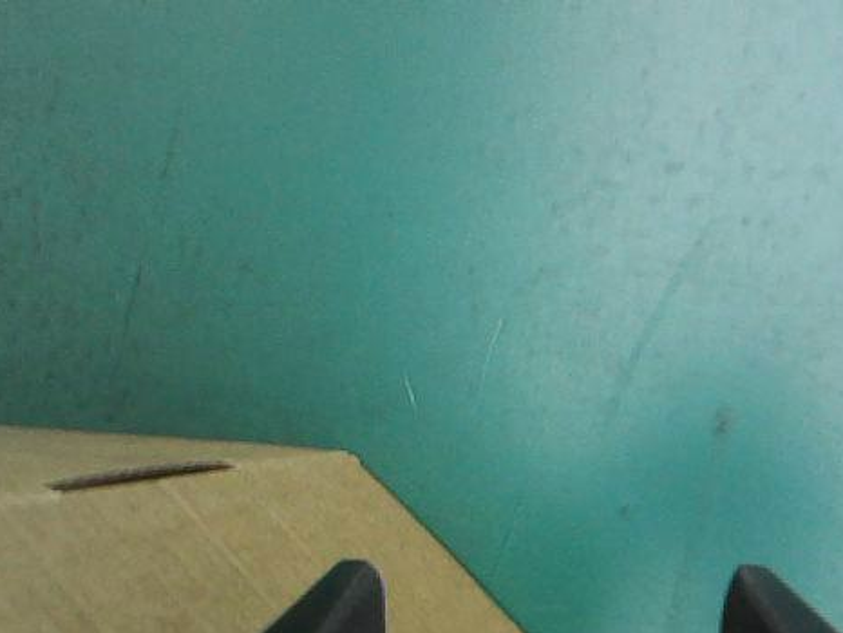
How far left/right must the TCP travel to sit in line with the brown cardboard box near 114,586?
Probably 0.078 metres to the left.
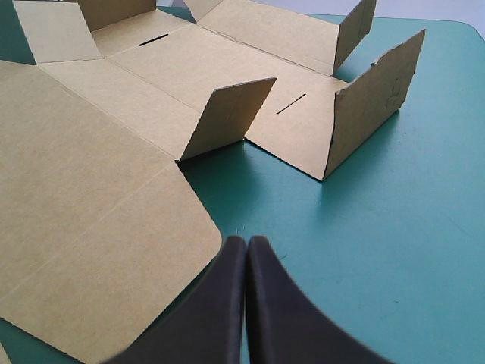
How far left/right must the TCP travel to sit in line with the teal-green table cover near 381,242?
Probably 0.116 metres to the right.
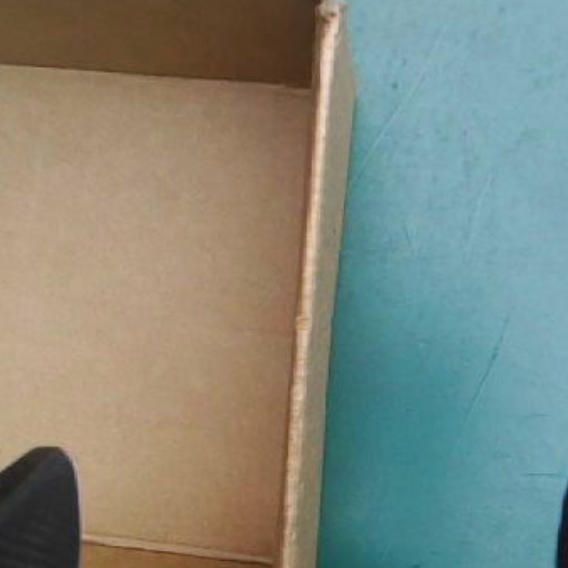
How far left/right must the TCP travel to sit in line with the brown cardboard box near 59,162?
Probably 0.096 metres to the left.
